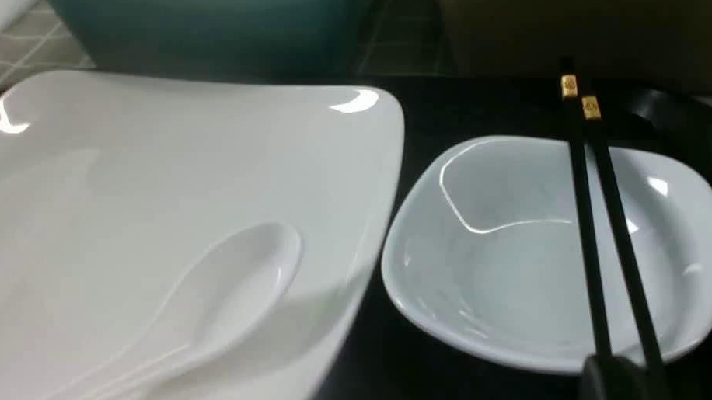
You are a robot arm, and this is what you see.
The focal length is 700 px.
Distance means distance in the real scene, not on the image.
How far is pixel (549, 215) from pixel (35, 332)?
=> 0.219 m.
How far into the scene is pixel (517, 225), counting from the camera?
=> 0.306 m.
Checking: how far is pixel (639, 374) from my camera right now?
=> 0.096 m.
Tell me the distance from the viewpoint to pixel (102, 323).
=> 0.294 m.
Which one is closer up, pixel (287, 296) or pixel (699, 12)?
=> Pixel (287, 296).
